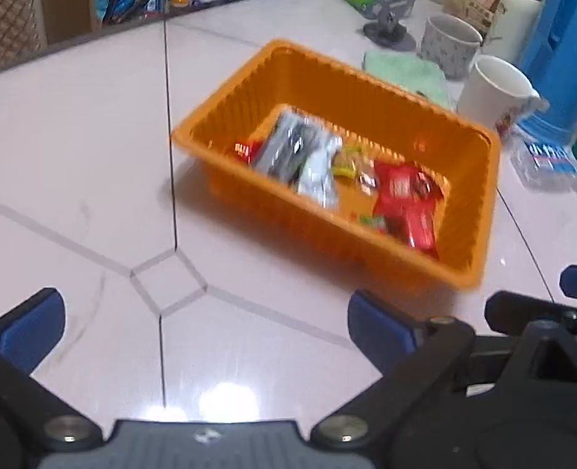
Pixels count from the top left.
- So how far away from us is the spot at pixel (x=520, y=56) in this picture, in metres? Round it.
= 0.64
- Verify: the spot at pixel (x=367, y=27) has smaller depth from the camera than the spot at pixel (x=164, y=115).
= Nope
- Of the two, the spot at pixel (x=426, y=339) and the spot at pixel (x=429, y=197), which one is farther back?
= spot at pixel (x=429, y=197)
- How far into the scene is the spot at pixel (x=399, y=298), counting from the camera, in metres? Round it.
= 0.40
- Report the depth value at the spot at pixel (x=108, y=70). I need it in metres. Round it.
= 0.51
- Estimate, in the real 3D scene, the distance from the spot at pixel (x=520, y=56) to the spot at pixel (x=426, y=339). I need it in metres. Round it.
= 0.70
